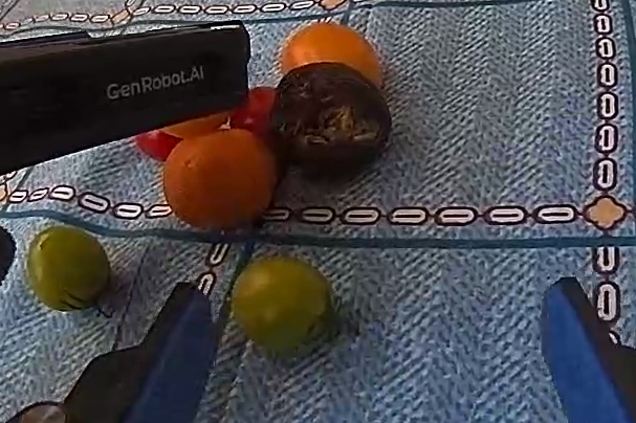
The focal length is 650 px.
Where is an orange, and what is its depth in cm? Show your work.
Location: (216, 178)
Opposite edges: (163, 189), (277, 170)
Apparent span = sqrt((277 - 163)^2 + (189 - 170)^2) = 116 px
True span ≈ 3.9 cm
Distance from the camera = focal length * true span / apparent span = 650 * 3.9 / 116 = 21.9 cm
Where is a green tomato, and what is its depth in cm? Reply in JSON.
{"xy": [280, 296], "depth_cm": 17.1}
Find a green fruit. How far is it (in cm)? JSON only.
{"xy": [70, 273], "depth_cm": 19.6}
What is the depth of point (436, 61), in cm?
26.7
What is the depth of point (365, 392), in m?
0.17
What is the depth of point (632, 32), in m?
0.25
